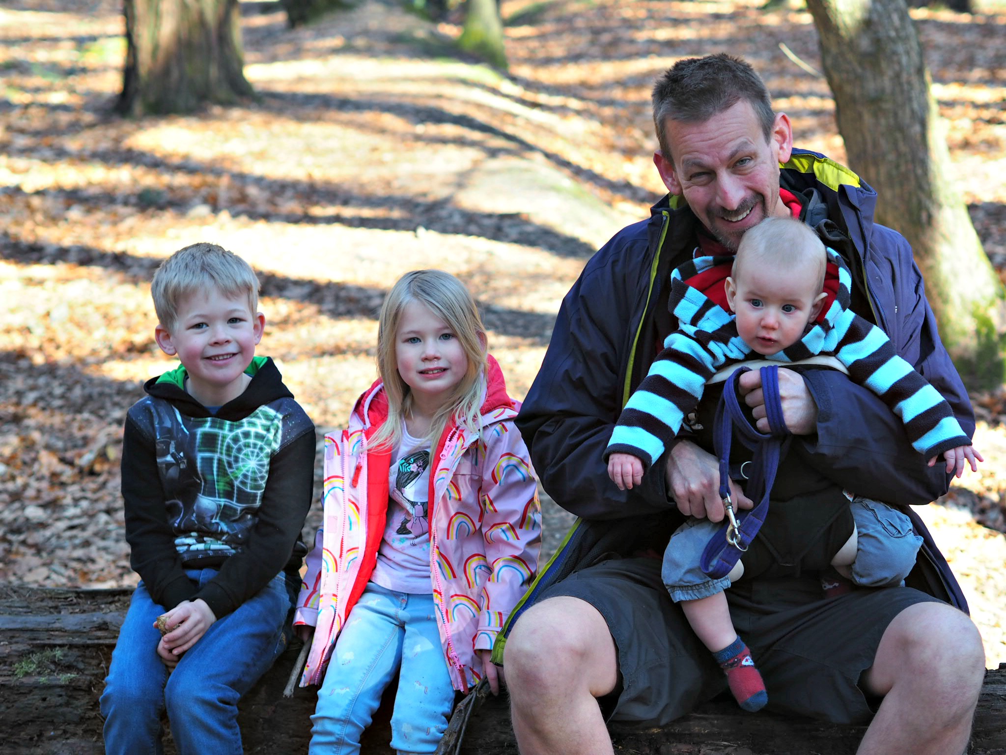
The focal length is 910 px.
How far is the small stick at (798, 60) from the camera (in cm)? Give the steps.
Endpoints: (778, 43), (823, 78)
Actual span ~ 41.5 cm
Span in the image = sqrt((823 - 778)**2 + (78 - 43)**2) = 57 px
Depth = focal length * actual span / span in the image = 910 * 41.5 / 57 = 662.5 cm
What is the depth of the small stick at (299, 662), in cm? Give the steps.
Endpoints: (312, 634), (287, 698)
Actual span ~ 22.9 cm
Span in the image = sqrt((312 - 287)**2 + (698 - 634)**2) = 69 px
Depth = focal length * actual span / span in the image = 910 * 22.9 / 69 = 302.0 cm
